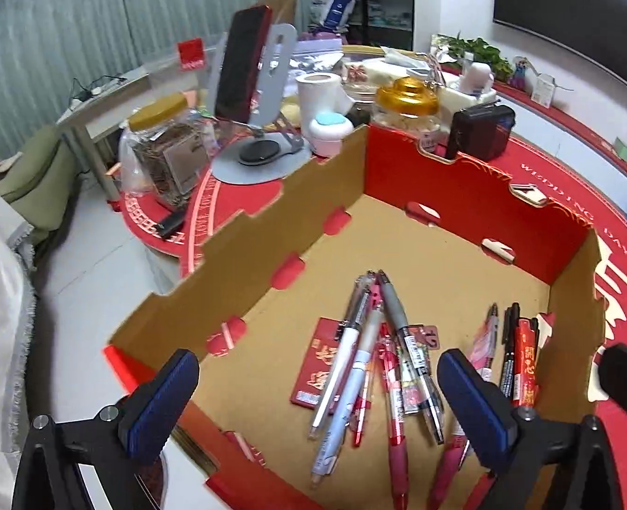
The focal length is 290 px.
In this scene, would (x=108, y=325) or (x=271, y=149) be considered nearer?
(x=271, y=149)

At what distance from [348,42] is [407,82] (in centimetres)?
219.5

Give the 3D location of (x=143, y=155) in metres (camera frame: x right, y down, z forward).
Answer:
(-0.274, -0.165, 0.383)

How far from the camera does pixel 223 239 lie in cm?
17.8

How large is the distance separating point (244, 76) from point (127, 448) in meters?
0.36

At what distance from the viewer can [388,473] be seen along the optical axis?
0.466ft

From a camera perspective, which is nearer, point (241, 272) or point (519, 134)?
point (241, 272)

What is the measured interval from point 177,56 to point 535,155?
695mm

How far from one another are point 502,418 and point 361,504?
0.450ft

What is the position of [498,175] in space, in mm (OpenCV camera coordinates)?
(160, -72, 204)

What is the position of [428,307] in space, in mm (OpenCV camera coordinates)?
(97, 43, 223)

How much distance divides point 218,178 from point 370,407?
33.8 centimetres

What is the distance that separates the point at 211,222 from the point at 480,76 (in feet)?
1.35

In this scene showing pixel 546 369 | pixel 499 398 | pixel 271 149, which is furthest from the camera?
pixel 271 149

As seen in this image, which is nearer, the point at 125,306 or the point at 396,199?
the point at 396,199

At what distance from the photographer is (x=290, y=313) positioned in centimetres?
23.1

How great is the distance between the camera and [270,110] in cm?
29.4

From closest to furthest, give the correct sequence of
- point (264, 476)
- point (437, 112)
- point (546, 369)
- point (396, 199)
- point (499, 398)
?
point (499, 398)
point (264, 476)
point (546, 369)
point (396, 199)
point (437, 112)

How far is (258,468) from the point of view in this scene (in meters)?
0.13

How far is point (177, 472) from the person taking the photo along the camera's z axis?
489mm

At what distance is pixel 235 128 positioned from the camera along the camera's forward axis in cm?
46.4

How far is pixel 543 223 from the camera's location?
196 millimetres

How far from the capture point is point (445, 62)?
1.46 m
